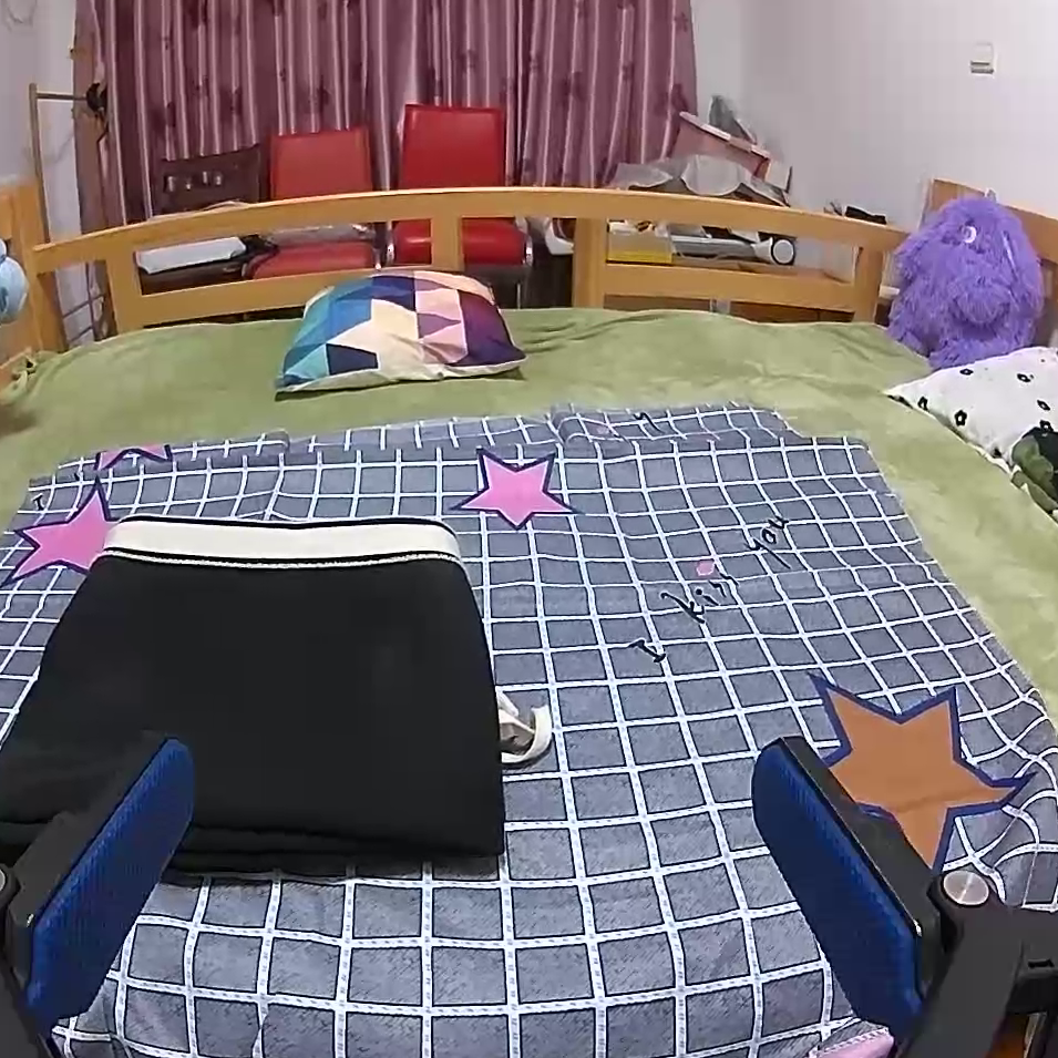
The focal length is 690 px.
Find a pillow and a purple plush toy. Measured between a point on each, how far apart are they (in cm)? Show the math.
Pillow: pixel (383, 325), depth ≈ 97.4 cm
Purple plush toy: pixel (968, 300), depth ≈ 97.7 cm
Offset across the image ≈ 107.3 cm
Depth offset = 97.7 - 97.4 = 0.3 cm
Straight-line distance = √(offset across the image² + depth offset²) = √(107.3² + 0.3²) = 107.3 cm
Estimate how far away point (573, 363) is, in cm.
103.4
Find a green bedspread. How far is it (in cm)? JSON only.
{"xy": [168, 375], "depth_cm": 103.7}
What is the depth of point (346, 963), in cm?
29.9
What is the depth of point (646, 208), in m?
1.154
